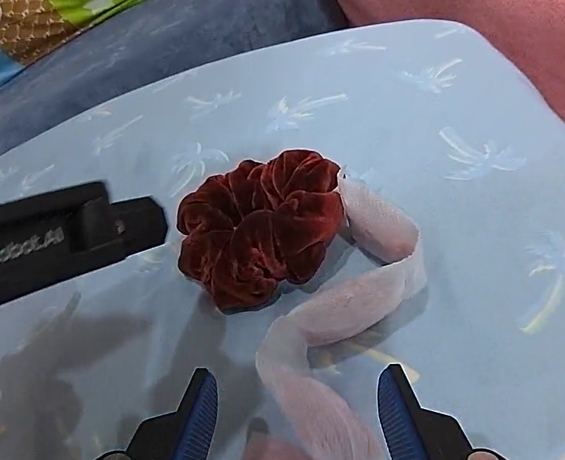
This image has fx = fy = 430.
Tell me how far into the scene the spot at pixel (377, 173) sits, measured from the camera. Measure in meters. about 0.219 m
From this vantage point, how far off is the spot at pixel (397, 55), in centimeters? about 30.5 cm
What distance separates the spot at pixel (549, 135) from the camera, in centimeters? about 20.6 cm
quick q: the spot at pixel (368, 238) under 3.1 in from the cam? no
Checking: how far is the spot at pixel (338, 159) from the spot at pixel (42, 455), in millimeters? about 213 mm
